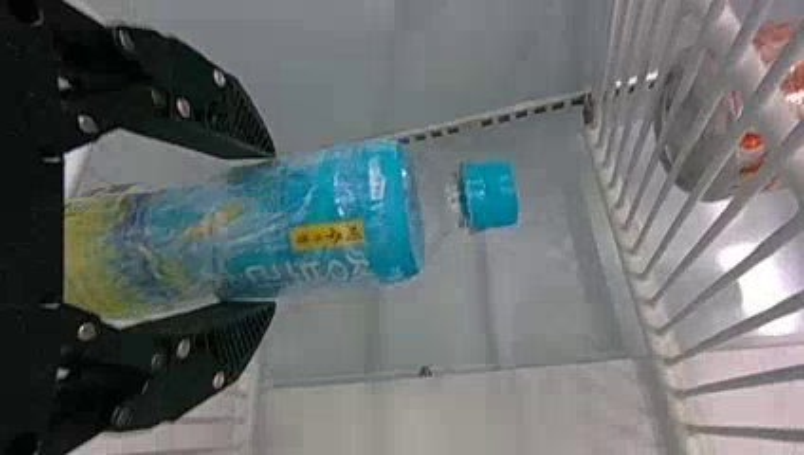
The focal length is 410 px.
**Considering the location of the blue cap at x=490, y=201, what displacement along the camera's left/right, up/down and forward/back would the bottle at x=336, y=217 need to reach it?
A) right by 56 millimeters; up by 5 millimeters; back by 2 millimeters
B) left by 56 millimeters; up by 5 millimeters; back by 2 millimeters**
A)

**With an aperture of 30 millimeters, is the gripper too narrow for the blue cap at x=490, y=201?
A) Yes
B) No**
B)

